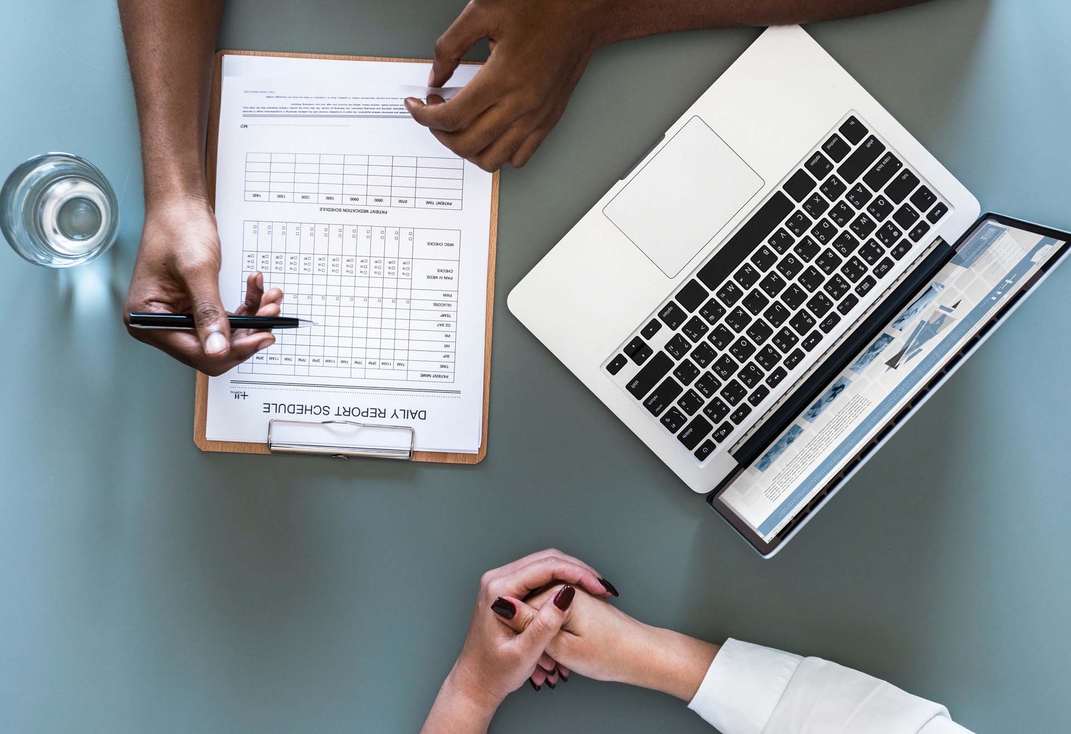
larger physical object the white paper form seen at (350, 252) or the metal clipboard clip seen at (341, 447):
the white paper form
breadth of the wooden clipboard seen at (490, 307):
26.0cm
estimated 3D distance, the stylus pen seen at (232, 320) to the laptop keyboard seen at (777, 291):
39.3cm
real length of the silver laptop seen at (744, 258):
29.9cm
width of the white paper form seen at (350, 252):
21.1cm
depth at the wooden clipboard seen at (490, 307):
64.5cm
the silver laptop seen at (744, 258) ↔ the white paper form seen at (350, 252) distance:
29.9cm
